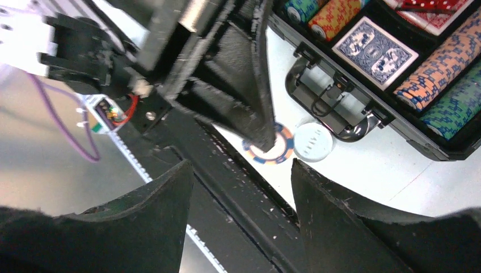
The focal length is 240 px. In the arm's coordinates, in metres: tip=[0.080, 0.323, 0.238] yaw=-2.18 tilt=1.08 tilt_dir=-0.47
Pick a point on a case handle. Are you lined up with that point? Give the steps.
Case handle: at (349, 133)
Spot straight below the gripper: (279, 175)
Gap right in the picture: about 0.097 m
Gap up in the picture: about 0.054 m
Picture right, in the arm's axes = (cos(yaw), sin(yaw)) = (cos(-2.18), sin(-2.18)) = (-0.572, -0.820)
Picture up, in the arm's axes = (-sin(yaw), cos(yaw)) = (0.820, -0.572)
Move = gap right * picture right + gap up * picture up = 0.097 * (-0.572, -0.820) + 0.054 * (0.820, -0.572) = (-0.011, -0.110) m
Target = tip + move = (0.080, 0.323) + (-0.011, -0.110) = (0.069, 0.213) m
Length of the move = sqrt((-0.011)^2 + (-0.110)^2) = 0.111 m
Lined up (within 0.02 m)? 0.111 >= 0.02, so no
